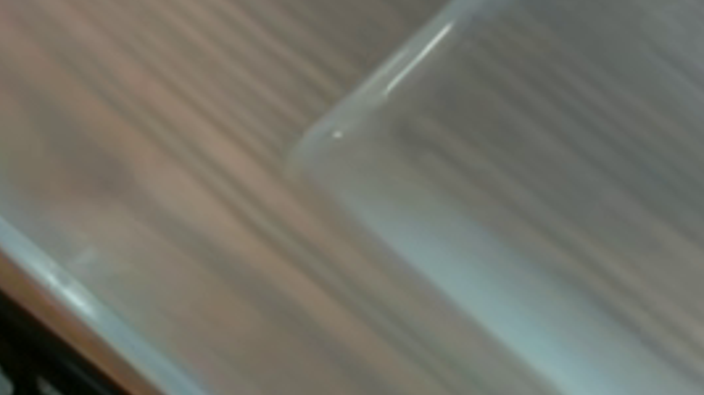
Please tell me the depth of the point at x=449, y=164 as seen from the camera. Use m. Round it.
0.24 m.
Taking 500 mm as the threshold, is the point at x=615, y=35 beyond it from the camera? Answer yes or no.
No.
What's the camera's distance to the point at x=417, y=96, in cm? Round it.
23 cm.
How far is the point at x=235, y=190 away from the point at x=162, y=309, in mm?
67 mm.
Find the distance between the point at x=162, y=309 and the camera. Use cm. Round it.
32 cm.
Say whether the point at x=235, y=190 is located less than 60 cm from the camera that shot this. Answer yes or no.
Yes.
